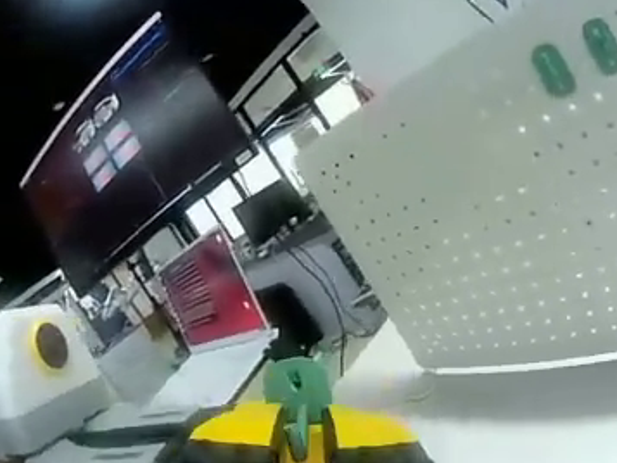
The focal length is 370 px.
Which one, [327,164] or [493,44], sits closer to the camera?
[493,44]

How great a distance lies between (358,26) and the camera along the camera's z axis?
2565 mm

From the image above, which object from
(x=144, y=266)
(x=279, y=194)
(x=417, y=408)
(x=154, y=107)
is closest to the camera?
(x=417, y=408)

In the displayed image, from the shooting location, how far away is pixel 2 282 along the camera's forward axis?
161.33 inches

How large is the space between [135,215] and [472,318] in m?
0.630

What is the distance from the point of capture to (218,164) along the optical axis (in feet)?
2.033

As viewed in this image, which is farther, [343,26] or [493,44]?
[343,26]

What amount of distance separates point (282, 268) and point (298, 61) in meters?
2.564

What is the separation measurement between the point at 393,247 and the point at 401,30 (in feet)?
8.513

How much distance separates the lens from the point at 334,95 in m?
3.918

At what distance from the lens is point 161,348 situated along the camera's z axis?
4.170 m

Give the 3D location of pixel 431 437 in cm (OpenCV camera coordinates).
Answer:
(15.4, 25.7, 38.6)

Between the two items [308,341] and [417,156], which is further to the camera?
[308,341]

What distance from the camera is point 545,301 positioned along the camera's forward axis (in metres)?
0.327

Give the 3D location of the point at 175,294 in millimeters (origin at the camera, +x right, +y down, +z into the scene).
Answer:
(-341, 162, 889)

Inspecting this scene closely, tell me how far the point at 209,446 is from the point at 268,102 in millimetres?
4792

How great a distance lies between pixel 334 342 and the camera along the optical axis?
8.747 ft

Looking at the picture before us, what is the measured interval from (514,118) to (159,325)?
4.771 m

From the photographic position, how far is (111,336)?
4.216 metres

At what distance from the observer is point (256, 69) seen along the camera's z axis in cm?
417.8

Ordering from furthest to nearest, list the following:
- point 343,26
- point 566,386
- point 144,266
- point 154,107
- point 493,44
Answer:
point 144,266
point 343,26
point 154,107
point 566,386
point 493,44

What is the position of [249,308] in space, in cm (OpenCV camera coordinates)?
(-11.8, 15.5, 72.1)

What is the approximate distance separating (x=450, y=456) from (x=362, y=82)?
2.853 metres
